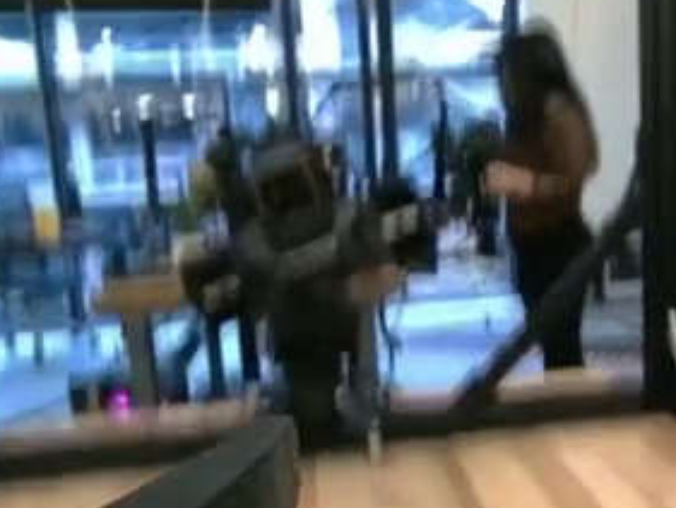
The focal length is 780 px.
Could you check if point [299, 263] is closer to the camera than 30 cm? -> No.
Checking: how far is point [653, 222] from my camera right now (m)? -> ~0.758 m.
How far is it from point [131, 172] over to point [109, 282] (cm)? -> ~227.6 cm.
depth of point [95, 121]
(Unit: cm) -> ~434.4 cm.
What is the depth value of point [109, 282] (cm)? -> ~214.0 cm.
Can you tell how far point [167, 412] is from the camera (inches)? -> ~35.3 in.
